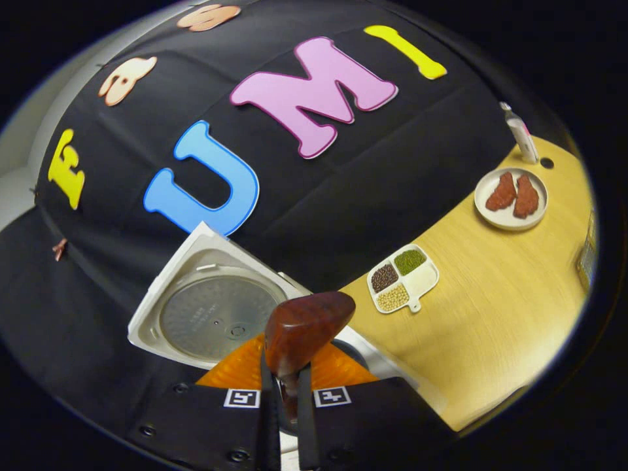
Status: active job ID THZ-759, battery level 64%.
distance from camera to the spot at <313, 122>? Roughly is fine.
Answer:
Approximately 17 inches.
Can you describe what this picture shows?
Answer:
A wide fisheye view from a gripper holding a dark reddish-brown object, with large colourful letters on black cloth and a wooden table with a plate and a divided dish.
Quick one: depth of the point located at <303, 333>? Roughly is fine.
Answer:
Looks like 3 inches.
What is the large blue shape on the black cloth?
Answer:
The letter U
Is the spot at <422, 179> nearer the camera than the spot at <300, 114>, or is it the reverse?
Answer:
Closer: the spot at <300, 114>
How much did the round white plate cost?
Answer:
The photo can't tell us that.
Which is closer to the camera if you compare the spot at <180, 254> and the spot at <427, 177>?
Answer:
The spot at <180, 254> is in front.
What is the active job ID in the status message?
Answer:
The active job ID is THZ-759.
